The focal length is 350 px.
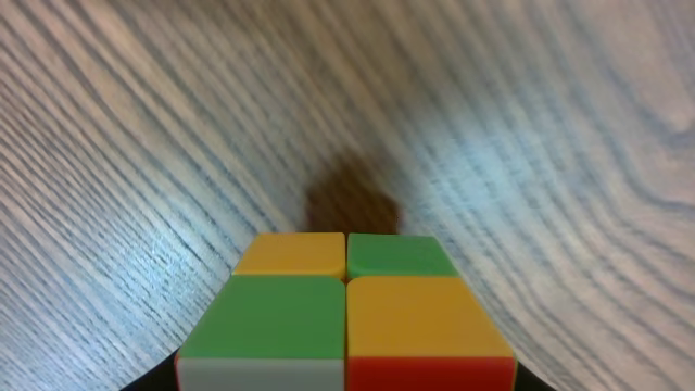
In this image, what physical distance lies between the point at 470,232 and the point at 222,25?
10.1 cm

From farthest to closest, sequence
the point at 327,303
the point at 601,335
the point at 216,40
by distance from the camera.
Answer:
the point at 601,335
the point at 216,40
the point at 327,303

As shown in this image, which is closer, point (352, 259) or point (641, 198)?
point (352, 259)

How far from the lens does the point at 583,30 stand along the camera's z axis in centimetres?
10.2

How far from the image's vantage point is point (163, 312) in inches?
4.97

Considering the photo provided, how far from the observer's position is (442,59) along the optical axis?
10.5cm

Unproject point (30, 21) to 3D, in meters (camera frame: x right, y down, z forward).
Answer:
(-0.093, -0.051, 0.103)

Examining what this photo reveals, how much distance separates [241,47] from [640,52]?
118 mm

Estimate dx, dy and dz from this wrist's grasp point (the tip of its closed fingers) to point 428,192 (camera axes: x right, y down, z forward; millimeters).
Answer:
(27, -35, 19)

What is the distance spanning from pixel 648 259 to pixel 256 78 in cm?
14.3

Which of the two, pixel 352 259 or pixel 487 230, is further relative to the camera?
pixel 487 230

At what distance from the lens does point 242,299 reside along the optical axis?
6.4 centimetres

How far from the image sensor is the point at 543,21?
0.102 meters

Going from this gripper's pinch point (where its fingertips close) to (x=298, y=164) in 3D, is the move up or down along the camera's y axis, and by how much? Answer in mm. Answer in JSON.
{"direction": "up", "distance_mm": 44}

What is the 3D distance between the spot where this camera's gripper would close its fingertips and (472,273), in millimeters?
52

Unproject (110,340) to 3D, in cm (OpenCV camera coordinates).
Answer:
(-8.8, 5.3, 12.9)

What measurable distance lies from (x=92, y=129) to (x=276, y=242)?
7.4cm

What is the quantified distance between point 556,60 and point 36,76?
15.7cm

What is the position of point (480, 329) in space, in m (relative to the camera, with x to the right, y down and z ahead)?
(0.021, 0.021, 0.057)

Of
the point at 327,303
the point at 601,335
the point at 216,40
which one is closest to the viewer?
the point at 327,303

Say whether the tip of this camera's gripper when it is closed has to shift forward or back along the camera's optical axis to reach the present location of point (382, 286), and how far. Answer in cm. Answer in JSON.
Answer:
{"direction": "back", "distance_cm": 2.6}

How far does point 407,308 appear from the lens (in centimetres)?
6.1

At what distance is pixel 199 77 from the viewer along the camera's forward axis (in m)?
0.106

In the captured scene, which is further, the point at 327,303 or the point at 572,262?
the point at 572,262

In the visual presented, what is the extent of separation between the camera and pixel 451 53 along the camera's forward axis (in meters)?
0.104

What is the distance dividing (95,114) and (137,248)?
4.5cm

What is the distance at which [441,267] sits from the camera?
0.251ft
